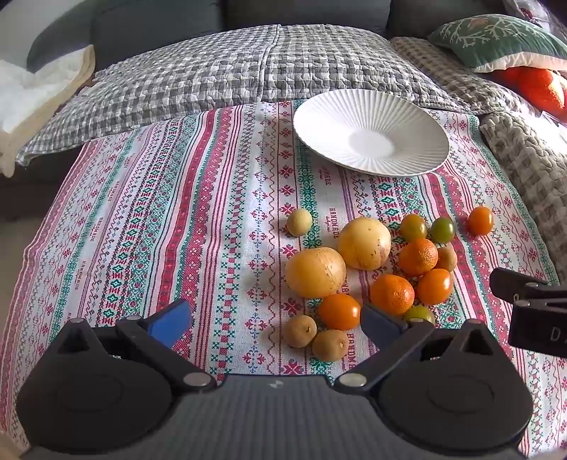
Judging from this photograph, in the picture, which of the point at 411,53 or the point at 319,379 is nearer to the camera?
the point at 319,379

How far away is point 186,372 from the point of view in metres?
0.062

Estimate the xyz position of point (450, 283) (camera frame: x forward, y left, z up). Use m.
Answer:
(0.197, -0.157, -0.037)

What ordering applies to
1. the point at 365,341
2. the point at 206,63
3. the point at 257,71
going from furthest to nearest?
the point at 206,63, the point at 257,71, the point at 365,341

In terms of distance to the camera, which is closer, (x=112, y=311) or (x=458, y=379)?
(x=458, y=379)

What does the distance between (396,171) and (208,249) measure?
21.9 cm

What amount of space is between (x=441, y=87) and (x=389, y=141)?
0.276m

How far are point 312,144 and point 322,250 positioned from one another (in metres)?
0.143

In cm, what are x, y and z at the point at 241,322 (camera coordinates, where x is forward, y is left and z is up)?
(21.8, 2.9, -6.9)

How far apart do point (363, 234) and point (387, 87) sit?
1.067ft

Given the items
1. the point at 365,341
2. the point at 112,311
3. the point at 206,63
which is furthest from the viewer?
the point at 206,63

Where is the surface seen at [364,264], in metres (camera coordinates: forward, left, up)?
(0.223, -0.079, -0.020)

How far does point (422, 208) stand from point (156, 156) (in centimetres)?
38.6

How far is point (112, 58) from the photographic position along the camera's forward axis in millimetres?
702

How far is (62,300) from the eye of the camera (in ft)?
0.813

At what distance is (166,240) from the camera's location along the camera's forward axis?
0.909ft

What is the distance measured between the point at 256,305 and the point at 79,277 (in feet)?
0.760

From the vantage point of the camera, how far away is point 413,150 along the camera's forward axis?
30.4cm

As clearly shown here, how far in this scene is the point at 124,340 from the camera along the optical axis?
8.0 centimetres

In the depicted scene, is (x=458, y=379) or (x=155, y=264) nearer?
(x=458, y=379)

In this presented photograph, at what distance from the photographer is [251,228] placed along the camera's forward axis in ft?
0.878

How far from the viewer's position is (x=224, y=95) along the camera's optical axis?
406mm

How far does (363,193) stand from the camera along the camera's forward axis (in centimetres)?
28.9
